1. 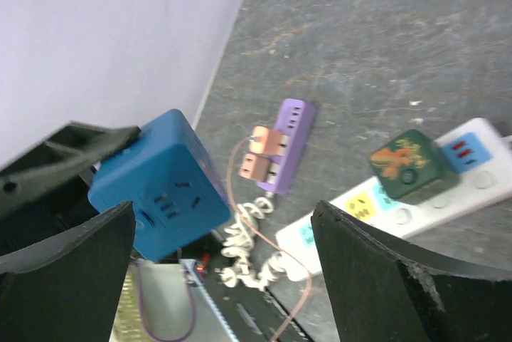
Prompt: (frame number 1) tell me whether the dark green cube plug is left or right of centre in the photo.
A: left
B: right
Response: B

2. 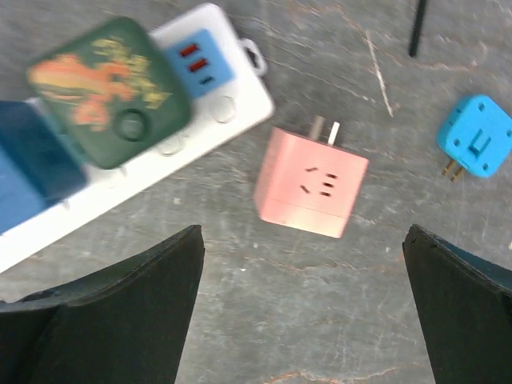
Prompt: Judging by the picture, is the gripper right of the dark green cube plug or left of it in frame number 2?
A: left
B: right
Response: B

